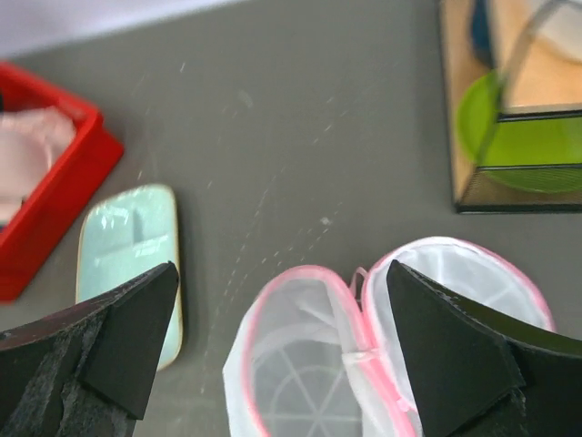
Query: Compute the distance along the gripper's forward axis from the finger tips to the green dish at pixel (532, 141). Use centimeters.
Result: 19.0
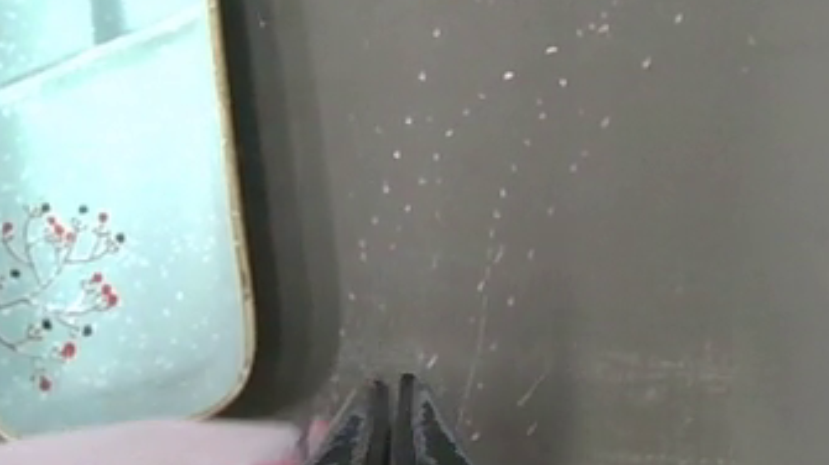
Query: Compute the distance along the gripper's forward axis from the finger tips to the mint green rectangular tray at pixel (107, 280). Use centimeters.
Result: 15.5
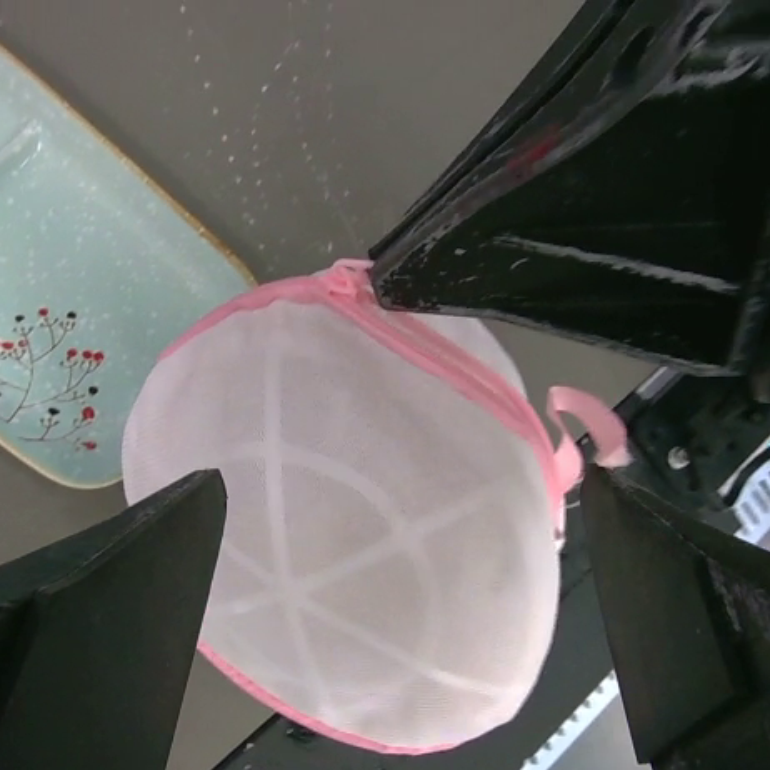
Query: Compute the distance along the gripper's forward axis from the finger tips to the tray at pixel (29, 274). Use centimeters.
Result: 16.3
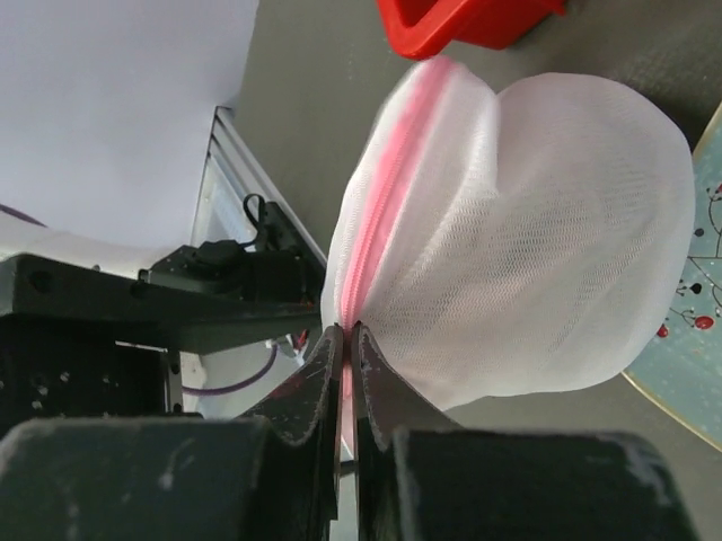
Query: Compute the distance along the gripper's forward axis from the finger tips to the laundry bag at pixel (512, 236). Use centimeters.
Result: 1.7
